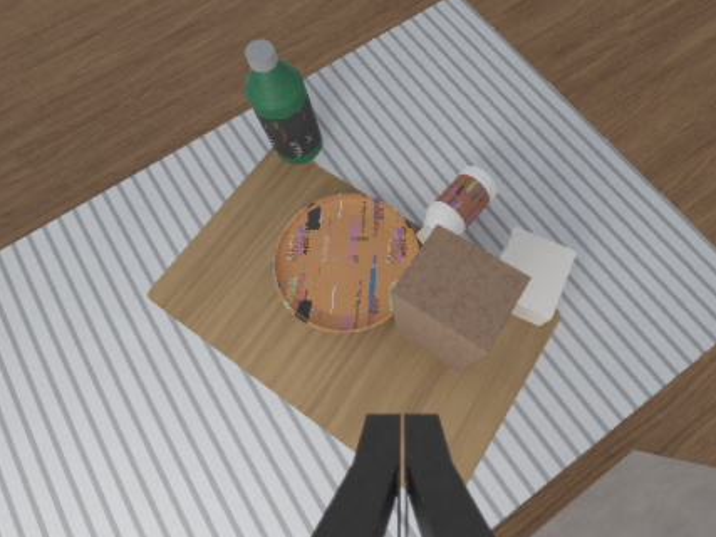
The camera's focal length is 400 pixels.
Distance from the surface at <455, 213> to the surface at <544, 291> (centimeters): 13.3
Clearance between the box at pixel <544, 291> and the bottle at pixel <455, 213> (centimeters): 4.5
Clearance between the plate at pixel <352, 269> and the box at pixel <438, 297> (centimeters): 1.0
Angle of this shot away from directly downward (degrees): 20
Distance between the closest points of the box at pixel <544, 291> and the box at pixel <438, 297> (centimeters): 2.3
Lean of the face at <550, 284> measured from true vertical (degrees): 90
